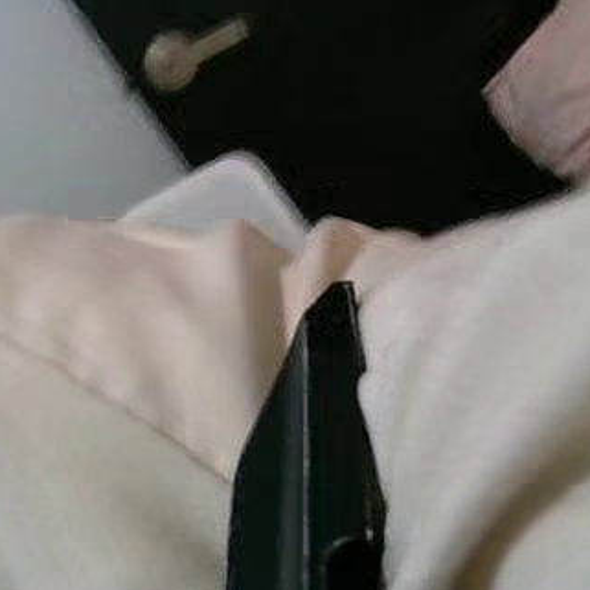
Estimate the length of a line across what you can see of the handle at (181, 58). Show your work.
True size: about 12.5 cm
Endpoints: (142, 68), (235, 46)
Size in the image = sqrt((235 - 142)^2 + (68 - 46)^2) = 96 px
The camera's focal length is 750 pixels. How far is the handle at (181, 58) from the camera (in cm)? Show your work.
Distance from the camera = focal length * true size / size in the image = 750 * 12.5 / 96 = 97.7 cm
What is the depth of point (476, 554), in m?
0.064
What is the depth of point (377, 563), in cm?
6.7
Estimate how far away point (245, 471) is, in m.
0.081
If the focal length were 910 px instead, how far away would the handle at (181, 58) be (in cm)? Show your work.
Distance from the camera = focal length * true size / size in the image = 910 * 12.5 / 96 = 118.5 cm
